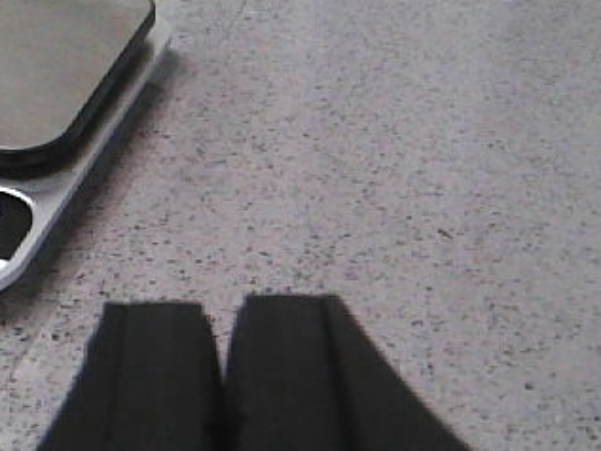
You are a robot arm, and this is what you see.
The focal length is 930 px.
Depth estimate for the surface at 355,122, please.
Roughly 432 millimeters from the viewpoint.
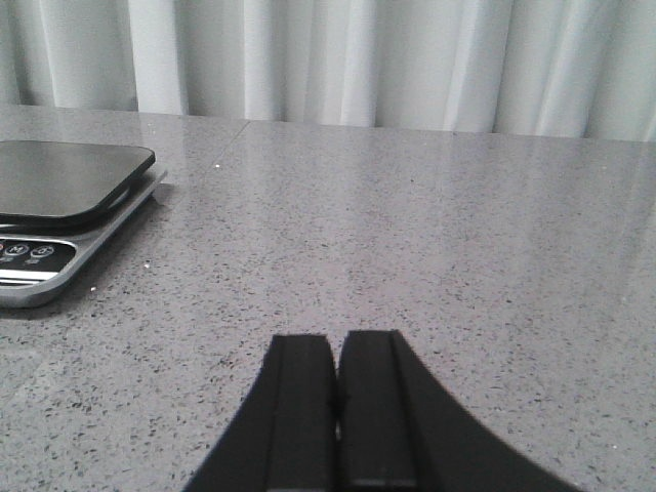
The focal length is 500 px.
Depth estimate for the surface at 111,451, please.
Roughly 197 millimeters from the viewpoint.
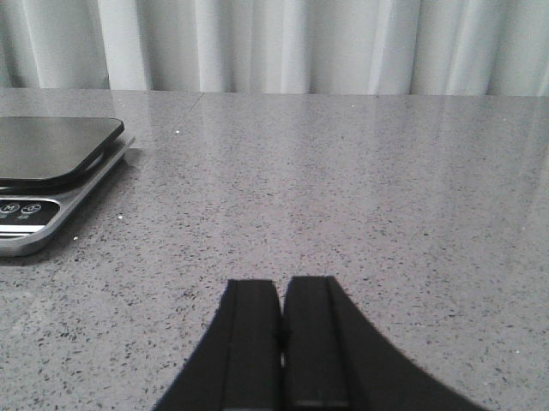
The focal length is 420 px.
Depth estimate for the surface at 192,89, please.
Roughly 714 millimeters from the viewpoint.
